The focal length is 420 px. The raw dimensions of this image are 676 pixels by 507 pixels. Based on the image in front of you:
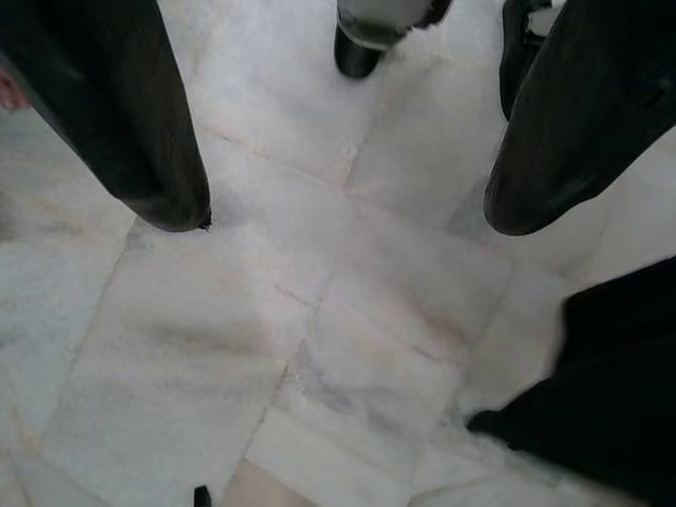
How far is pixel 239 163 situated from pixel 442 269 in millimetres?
348

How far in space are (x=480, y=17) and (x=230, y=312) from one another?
0.563 metres

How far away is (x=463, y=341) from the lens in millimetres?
674

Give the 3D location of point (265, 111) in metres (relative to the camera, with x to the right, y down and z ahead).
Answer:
(-0.104, -0.215, 0.613)

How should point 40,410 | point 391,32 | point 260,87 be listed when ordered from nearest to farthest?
1. point 391,32
2. point 260,87
3. point 40,410

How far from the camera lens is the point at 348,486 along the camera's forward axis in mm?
722

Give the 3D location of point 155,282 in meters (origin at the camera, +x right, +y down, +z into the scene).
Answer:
(-0.285, 0.036, 0.664)

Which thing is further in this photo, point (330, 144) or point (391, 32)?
point (330, 144)

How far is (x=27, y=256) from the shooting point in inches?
25.92

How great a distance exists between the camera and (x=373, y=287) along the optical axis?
67.0cm

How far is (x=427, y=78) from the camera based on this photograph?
0.601m

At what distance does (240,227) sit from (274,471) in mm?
418

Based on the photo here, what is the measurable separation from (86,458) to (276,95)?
0.684 metres

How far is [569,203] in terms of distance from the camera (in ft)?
0.270

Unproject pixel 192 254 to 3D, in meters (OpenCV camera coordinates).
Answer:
(-0.224, -0.009, 0.654)

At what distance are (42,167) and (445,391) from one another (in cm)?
71.3

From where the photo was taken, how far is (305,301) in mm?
671

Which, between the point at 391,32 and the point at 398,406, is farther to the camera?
the point at 398,406

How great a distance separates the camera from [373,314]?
2.218 feet

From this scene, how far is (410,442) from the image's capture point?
2.312 feet

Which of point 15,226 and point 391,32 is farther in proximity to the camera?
point 15,226

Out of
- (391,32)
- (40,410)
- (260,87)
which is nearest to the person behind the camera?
(391,32)

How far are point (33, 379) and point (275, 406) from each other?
1.329 feet
